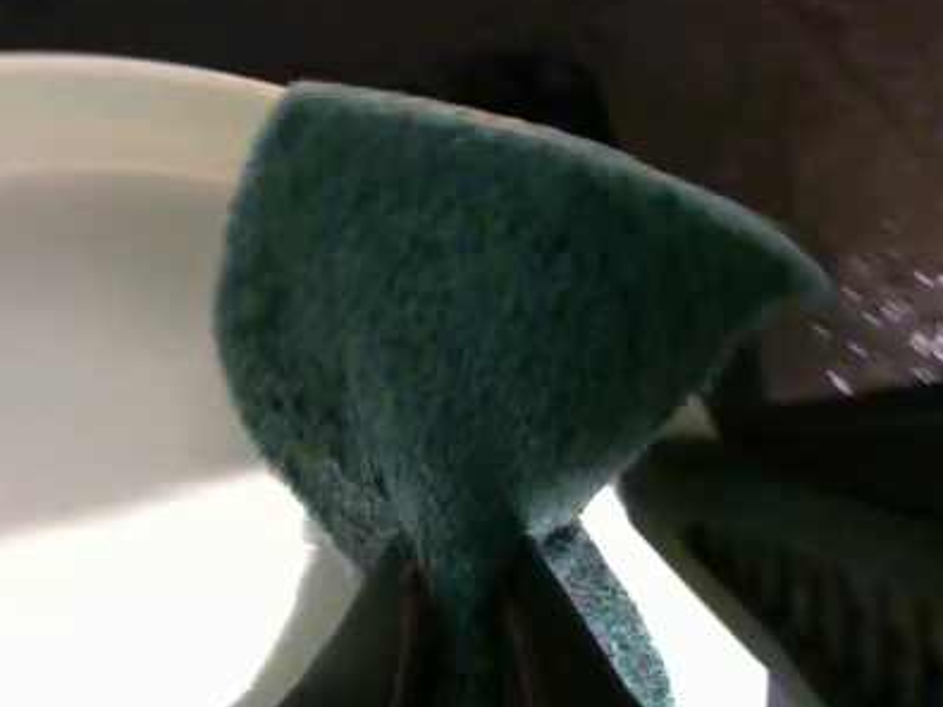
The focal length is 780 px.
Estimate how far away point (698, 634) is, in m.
0.135
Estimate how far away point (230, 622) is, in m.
0.109
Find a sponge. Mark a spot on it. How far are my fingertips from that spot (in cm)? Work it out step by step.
Where the fingertips would meet: at (454, 576), depth ≈ 9.5 cm
Sponge: at (457, 326), depth ≈ 7.7 cm
Forward = object depth - fingertip depth = 7.7 - 9.5 = -1.8 cm
Right of the fingertips ≈ 0.0 cm
Down from the fingertips ≈ -3.1 cm
Straight-line distance = √(forward² + right² + down²) = √((-1.8)² + 0.0² + (-3.1)²) = 3.6 cm
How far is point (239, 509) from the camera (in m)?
0.106
